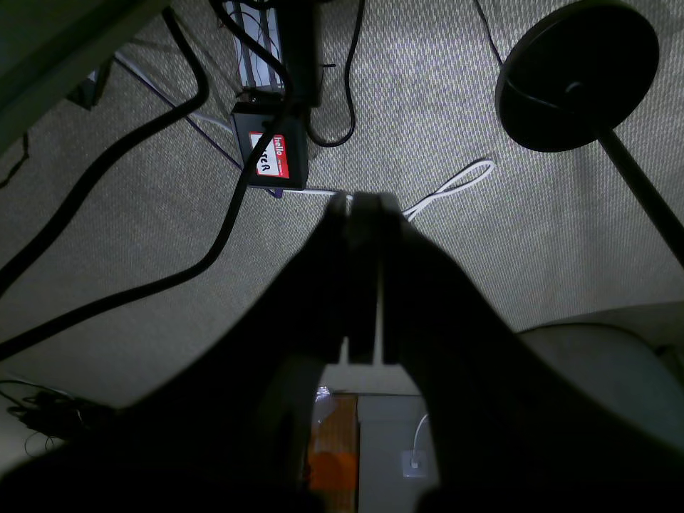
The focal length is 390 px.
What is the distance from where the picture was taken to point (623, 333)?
1043 millimetres

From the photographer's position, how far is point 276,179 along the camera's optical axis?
606 mm

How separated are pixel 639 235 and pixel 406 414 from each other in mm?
1023

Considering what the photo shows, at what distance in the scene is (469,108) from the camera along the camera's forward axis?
2.009 feet

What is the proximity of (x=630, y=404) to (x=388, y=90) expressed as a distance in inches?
37.35

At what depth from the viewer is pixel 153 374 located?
138.0cm

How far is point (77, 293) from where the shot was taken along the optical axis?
108.0 cm

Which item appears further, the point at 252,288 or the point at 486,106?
the point at 252,288

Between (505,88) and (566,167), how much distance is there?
0.214m

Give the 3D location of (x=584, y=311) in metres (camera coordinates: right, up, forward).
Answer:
(0.643, -0.144, 0.987)

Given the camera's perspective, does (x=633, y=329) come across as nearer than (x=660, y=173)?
No

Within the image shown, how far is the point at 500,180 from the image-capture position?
0.711 m

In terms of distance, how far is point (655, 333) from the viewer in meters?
1.046

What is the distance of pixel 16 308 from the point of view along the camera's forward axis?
1.152 m

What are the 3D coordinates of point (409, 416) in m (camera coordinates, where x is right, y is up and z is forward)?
(0.259, -0.609, 1.471)

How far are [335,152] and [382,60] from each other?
0.176 metres

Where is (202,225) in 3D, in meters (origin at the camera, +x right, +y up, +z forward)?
(-0.302, 0.068, 0.879)

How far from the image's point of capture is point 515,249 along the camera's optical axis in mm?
840

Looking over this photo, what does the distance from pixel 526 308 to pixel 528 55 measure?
659mm

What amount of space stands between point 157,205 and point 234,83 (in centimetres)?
33.8
